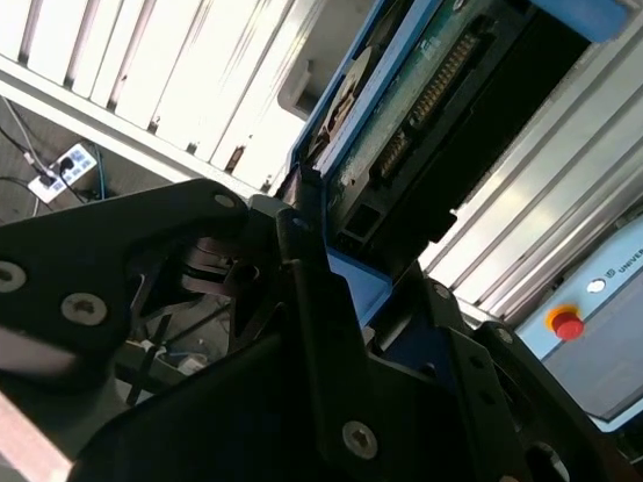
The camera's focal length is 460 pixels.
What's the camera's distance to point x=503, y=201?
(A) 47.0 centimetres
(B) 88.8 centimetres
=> A
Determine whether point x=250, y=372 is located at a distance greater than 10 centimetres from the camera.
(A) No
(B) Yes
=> A
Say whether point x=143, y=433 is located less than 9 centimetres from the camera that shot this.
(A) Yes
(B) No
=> A
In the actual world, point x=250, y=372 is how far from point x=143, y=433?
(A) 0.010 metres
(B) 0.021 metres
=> B
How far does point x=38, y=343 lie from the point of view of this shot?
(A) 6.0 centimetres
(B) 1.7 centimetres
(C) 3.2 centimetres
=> A
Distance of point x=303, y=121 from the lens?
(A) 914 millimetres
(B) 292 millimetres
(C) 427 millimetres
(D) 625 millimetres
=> C
